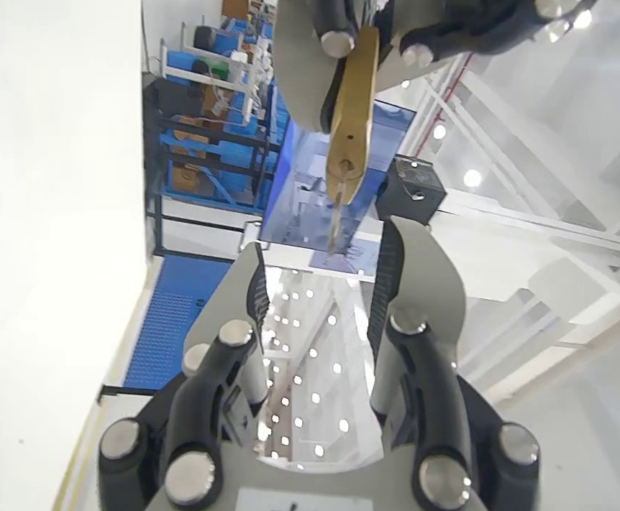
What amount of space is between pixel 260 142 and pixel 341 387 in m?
6.09

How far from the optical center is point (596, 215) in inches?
141.74

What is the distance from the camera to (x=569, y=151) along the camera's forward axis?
13.260ft

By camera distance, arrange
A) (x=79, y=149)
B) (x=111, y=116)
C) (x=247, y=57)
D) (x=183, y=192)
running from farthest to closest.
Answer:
1. (x=247, y=57)
2. (x=183, y=192)
3. (x=111, y=116)
4. (x=79, y=149)

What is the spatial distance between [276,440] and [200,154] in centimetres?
816.1

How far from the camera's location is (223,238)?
10.267 feet

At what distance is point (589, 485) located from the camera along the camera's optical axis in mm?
3583

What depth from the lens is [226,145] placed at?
8.830 feet

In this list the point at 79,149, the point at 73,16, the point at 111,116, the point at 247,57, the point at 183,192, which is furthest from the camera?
the point at 247,57

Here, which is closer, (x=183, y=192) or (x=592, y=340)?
(x=183, y=192)

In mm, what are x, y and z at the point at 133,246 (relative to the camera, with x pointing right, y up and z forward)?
(-242, 13, 469)

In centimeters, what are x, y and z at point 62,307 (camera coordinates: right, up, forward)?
(-21.6, -4.6, 29.2)

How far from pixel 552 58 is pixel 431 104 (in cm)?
198.7

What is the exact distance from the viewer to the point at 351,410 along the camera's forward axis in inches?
269.44

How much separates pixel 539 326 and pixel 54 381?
4.74 meters

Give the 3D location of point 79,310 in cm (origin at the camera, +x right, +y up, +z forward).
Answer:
(-22.5, -5.4, 32.9)

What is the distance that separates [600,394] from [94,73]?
4.99m

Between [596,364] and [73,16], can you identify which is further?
[596,364]

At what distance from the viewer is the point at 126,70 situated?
0.31m

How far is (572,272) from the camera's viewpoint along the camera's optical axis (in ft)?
10.59

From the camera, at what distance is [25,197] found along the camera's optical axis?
205 mm

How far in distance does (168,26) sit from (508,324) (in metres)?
4.83
